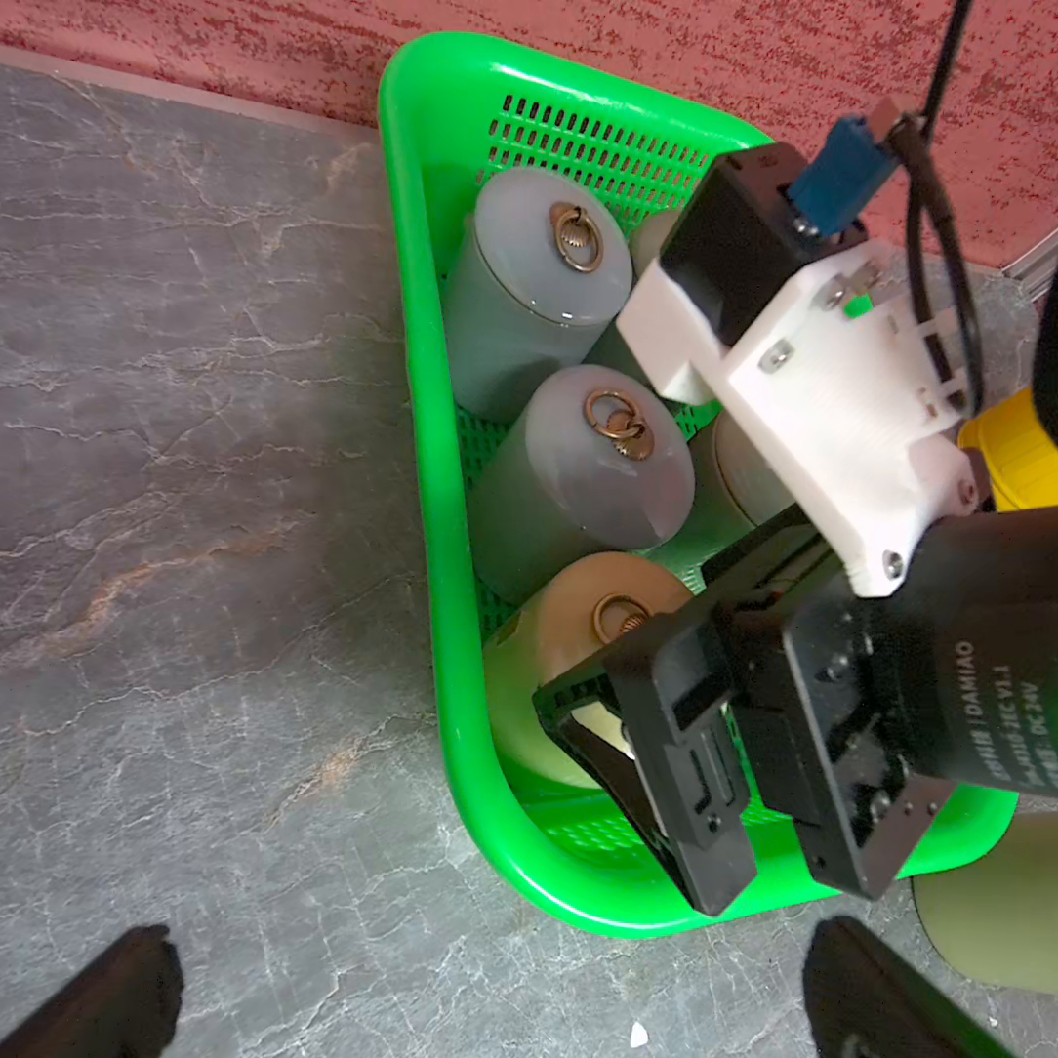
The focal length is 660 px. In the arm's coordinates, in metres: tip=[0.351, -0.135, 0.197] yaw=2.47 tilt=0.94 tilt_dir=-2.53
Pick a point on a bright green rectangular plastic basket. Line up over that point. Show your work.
Bright green rectangular plastic basket: at (489, 107)
Spot straight below the gripper: (318, 915)
Gap right in the picture ≈ 0.040 m
Gap up in the picture ≈ 0.350 m
Picture right, in the arm's axes = (cos(yaw), sin(yaw)) = (cos(2.47), sin(2.47)) = (-0.783, 0.622)
Picture up, in the arm's axes = (-sin(yaw), cos(yaw)) = (-0.622, -0.783)
Move = gap right · picture right + gap up · picture up = 0.040 · (-0.783, 0.622) + 0.350 · (-0.622, -0.783) = (-0.249, -0.249) m
New position = tip + move = (0.351, -0.135) + (-0.249, -0.249) = (0.102, -0.384) m
Length of the move = √((-0.249)² + (-0.249)²) = 0.352 m
Lined up to begin with (within 0.02 m)? 0.352 ≥ 0.02, so no
